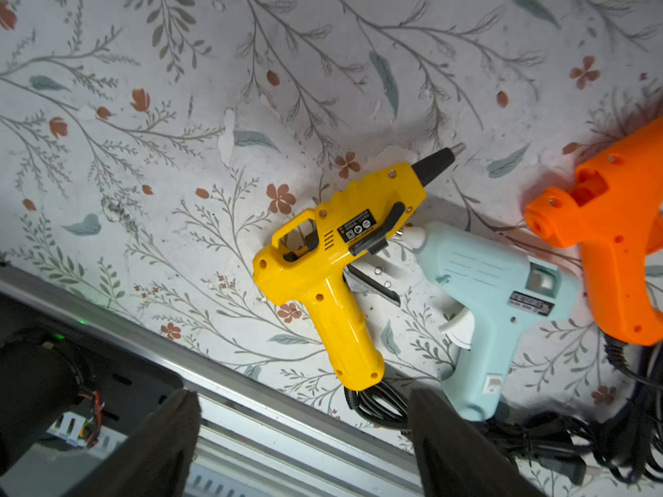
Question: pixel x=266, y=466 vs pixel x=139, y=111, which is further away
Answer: Pixel x=266, y=466 is deeper.

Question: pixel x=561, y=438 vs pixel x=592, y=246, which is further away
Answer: Pixel x=561, y=438 is deeper.

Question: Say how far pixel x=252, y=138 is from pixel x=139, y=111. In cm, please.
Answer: ~6.9 cm

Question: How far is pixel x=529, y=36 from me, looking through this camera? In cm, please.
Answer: 15.3 cm, roughly.

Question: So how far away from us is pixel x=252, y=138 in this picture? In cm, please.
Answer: Its depth is about 16.4 cm.

